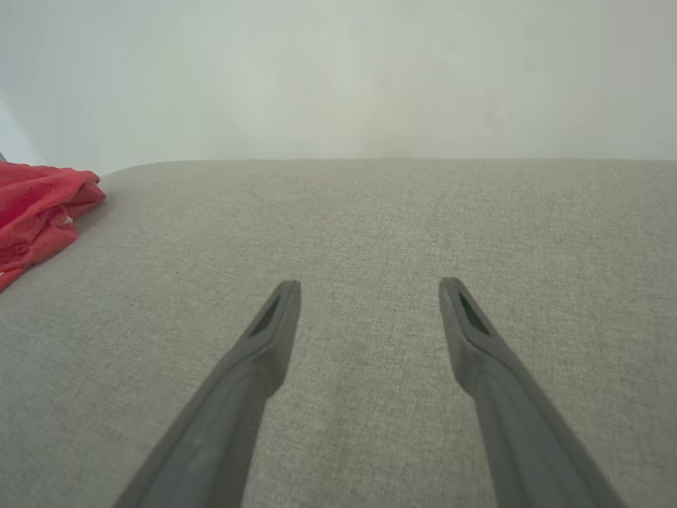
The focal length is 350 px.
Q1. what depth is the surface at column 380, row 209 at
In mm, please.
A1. Estimated at 249 mm.

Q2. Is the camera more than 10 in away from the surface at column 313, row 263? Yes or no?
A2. No.

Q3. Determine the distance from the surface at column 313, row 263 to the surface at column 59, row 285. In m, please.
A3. Roughly 0.197 m.

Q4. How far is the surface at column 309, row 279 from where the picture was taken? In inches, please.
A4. 7.9 in.

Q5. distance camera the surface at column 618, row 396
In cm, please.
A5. The camera is 10.7 cm from the surface at column 618, row 396.

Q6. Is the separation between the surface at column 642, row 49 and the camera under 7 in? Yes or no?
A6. No.

